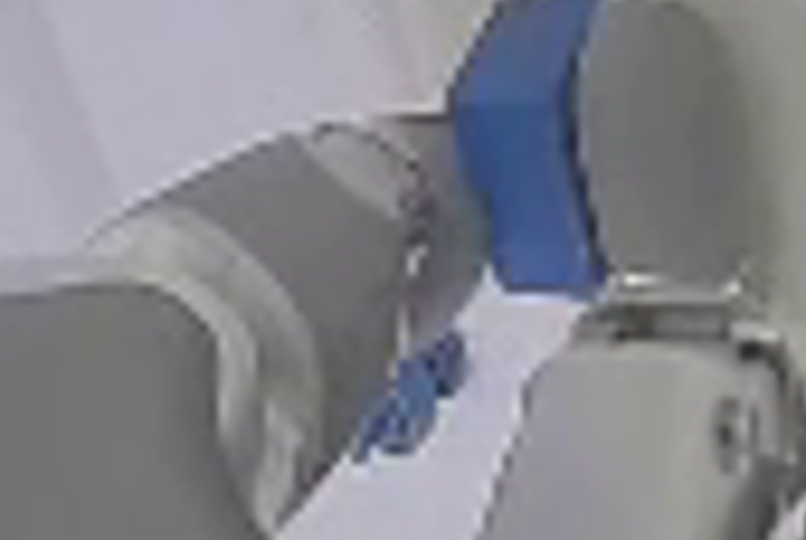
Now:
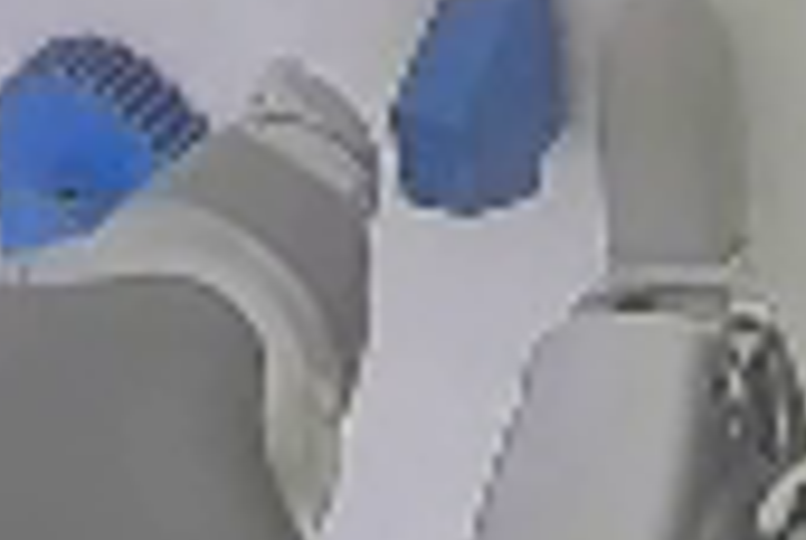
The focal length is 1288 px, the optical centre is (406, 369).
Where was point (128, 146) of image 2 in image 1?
out of view
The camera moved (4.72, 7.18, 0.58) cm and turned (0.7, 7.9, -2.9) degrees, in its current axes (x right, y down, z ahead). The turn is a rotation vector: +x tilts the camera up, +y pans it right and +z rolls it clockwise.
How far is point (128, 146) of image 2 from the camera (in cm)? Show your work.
In image 1: out of view, so can't triangulate
Depth ≈ 18.9 cm
